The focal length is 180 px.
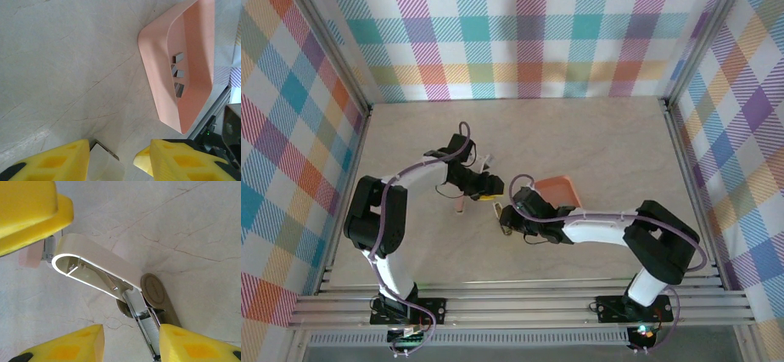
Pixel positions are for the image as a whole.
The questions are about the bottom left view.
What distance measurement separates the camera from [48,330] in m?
0.252

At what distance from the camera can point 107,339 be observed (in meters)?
0.177

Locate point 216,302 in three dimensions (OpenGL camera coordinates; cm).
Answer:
(6.0, -1.9, -10.9)

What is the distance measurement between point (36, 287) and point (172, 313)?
21.8 centimetres

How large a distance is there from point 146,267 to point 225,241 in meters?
0.059

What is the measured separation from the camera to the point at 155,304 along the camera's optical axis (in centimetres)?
11.5

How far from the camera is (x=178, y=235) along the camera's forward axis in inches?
4.78

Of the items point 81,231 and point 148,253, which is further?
point 81,231

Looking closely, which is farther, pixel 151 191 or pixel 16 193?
pixel 151 191

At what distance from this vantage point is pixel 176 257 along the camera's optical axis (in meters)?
0.124

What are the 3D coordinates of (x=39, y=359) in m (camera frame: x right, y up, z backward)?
(-0.027, -0.030, -0.062)

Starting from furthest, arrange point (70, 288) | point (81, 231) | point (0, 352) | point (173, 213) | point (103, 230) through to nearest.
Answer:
point (0, 352), point (70, 288), point (81, 231), point (103, 230), point (173, 213)

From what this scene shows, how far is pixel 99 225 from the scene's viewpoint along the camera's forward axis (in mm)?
172

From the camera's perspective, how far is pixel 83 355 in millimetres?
64

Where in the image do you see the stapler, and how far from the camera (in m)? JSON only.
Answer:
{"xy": [99, 266], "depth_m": 0.097}

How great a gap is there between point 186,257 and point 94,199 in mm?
108

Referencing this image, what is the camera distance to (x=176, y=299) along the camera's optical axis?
126 mm

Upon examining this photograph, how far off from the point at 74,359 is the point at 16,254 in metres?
0.301
